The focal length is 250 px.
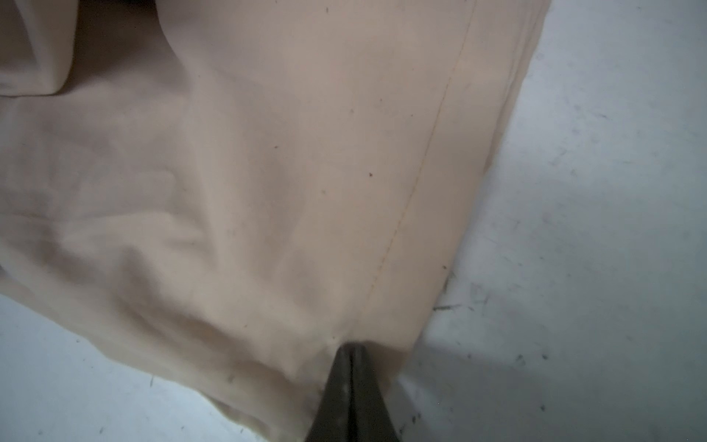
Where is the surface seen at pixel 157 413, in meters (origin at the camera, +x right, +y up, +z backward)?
(-0.079, -0.075, -0.100)

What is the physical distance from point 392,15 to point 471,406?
17.2 centimetres

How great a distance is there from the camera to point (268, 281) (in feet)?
0.334

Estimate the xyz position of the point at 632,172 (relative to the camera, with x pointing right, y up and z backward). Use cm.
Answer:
(12.6, 1.9, -11.2)

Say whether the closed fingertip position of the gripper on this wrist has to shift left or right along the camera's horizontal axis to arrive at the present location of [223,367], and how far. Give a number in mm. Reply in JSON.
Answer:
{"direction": "left", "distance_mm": 51}

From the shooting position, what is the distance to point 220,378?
0.322ft

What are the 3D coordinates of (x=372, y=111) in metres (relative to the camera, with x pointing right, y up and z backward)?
(0.010, 0.048, -0.120)

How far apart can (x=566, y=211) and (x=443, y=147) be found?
2.32 inches

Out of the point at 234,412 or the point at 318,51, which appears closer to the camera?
the point at 234,412

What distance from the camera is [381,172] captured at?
0.372 ft

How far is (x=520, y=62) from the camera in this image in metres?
0.128

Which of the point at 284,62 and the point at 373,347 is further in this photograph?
the point at 284,62

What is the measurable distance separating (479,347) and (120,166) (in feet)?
0.579

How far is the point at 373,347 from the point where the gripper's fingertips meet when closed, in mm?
11

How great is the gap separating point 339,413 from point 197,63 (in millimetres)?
159

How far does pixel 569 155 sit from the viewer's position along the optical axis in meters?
0.116

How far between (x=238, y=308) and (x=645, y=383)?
0.511ft

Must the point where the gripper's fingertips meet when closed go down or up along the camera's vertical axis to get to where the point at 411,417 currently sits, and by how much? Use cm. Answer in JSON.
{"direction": "down", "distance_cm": 2.1}

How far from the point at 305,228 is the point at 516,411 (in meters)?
0.103

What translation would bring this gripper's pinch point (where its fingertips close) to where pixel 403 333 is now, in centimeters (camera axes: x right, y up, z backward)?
(2.2, 0.6, -0.7)

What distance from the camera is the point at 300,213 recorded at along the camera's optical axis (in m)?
0.108

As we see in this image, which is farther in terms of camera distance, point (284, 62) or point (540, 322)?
point (284, 62)

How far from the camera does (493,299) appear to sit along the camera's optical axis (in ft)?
0.337

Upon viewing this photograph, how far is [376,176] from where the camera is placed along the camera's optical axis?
0.113 meters

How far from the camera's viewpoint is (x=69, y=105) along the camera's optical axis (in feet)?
0.420
